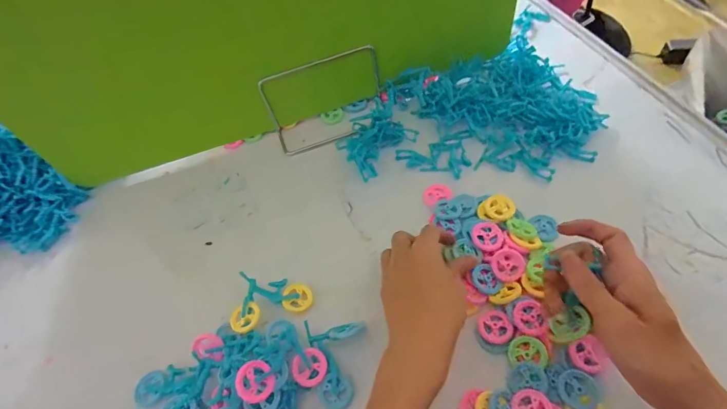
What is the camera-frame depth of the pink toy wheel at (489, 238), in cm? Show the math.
Edge pixels: (471, 236), (504, 236)
Real span parallel to the image plane ~ 3.3 cm
Apparent span = 504 - 471 = 33 px
Focal length ~ 390 px
Distance = focal length * real span / apparent span = 390 * 3.3 / 33 = 39.0 cm
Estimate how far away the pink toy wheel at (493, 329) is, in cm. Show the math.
Edge pixels: (476, 328), (514, 328)
Real span parallel to the image plane ~ 3.3 cm
Apparent span = 514 - 476 = 38 px
Distance = focal length * real span / apparent span = 390 * 3.3 / 38 = 33.9 cm
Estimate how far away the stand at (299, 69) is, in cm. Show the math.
Edge pixels: (269, 116), (380, 79)
Real span parallel to the image plane ~ 15.0 cm
Apparent span = sqrt((380 - 269)**2 + (116 - 79)**2) = 117 px
Distance = focal length * real span / apparent span = 390 * 15.0 / 117 = 50.0 cm
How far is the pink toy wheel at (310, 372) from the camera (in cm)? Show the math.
Edge pixels: (310, 347), (309, 388)
Real span parallel to the image plane ~ 3.5 cm
Apparent span = sqrt((310 - 309)**2 + (388 - 347)**2) = 41 px
Distance = focal length * real span / apparent span = 390 * 3.5 / 41 = 33.3 cm
